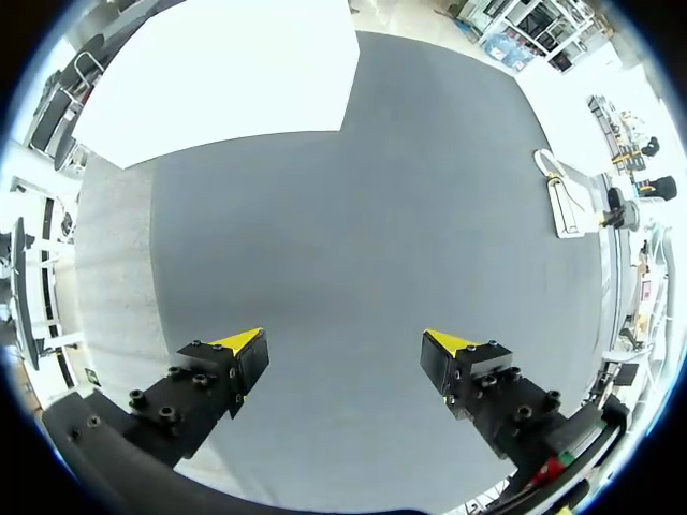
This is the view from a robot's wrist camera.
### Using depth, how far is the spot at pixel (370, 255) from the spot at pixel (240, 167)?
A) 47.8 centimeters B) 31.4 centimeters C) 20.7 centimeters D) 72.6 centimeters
C) 20.7 centimeters

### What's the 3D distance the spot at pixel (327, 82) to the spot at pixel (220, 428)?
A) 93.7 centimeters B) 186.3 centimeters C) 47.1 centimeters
C) 47.1 centimeters

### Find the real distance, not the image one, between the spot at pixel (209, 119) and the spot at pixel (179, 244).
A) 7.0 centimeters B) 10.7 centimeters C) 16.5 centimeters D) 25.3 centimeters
C) 16.5 centimeters

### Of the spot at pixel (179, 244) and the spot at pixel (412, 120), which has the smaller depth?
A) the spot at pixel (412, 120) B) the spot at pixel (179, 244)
B) the spot at pixel (179, 244)

